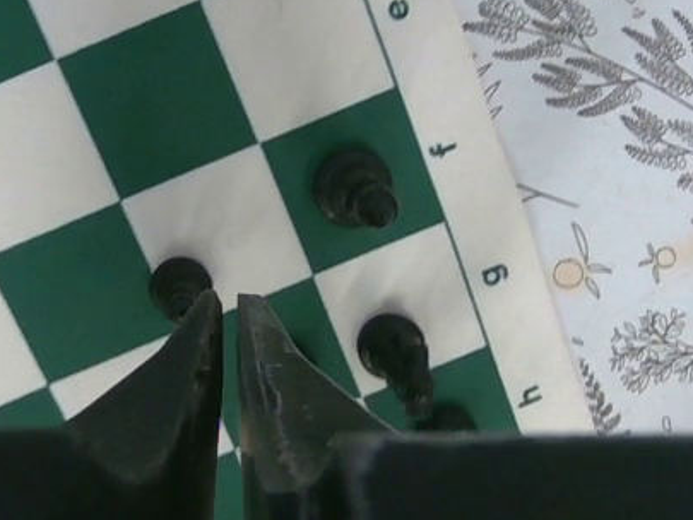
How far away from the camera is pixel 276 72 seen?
17.7 centimetres

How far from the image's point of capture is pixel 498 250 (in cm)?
20.2

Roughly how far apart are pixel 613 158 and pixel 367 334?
0.079 metres

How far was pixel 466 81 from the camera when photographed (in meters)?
0.188

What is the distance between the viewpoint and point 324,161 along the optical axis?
0.185 m

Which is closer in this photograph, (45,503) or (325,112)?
(45,503)

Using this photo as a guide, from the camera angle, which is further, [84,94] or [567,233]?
[567,233]

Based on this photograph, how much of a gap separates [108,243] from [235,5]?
6.6 cm

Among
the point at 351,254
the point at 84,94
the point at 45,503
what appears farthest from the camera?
the point at 351,254

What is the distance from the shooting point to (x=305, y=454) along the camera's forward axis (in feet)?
0.230

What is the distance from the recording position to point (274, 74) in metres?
0.177

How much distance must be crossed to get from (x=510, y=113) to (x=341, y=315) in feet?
0.221

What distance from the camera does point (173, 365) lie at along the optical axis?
100 mm

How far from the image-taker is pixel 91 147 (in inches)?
6.73

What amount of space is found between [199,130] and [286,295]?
0.048 meters

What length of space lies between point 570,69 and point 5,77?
0.459ft

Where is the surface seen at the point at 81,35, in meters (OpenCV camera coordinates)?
(-0.062, -0.053, 0.164)

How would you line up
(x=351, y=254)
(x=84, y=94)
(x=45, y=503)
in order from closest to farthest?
(x=45, y=503) → (x=84, y=94) → (x=351, y=254)

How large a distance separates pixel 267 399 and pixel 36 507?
5.6 centimetres

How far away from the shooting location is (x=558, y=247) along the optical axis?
0.682 ft

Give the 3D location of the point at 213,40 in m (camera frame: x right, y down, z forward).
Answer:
(-0.032, -0.052, 0.171)

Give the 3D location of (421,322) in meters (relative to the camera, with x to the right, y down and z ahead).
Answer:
(0.019, 0.016, 0.203)

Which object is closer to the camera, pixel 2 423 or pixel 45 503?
pixel 45 503
